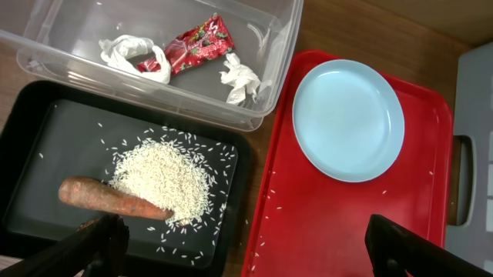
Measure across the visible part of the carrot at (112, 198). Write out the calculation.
Physical size ≈ 12.6 cm
Edges: (60, 187), (172, 212)
Apparent size = √((172 - 60)² + (212 - 187)²) = 115 px
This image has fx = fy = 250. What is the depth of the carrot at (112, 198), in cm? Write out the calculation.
Depth = focal length · physical size / apparent size = 250 · 12.6 / 115 = 27.4 cm
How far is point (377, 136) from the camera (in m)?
0.389
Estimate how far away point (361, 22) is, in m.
0.426
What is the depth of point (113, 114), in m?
0.323
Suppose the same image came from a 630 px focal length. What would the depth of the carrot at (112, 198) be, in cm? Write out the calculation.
Depth = focal length · physical size / apparent size = 630 · 12.6 / 115 = 69.0 cm
